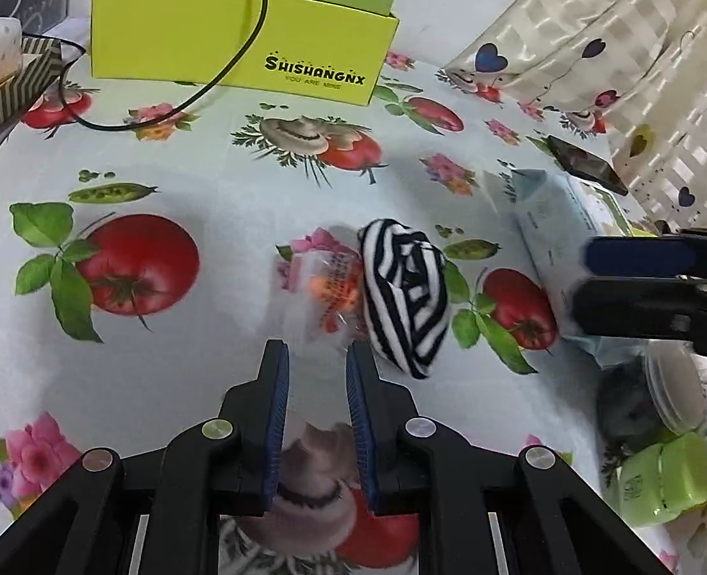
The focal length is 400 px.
Compare the depth of the lime box at 240,27 and the rolled black-and-white striped sock at 405,296; which is closer to the camera?
Answer:
the rolled black-and-white striped sock
How much farther from the camera is the phone at 584,161 than the spot at 15,8?
Answer:
approx. 9.4 inches
Is the spot at 166,278 in excess of 4 inches from the lens? True or false?
Answer:
true
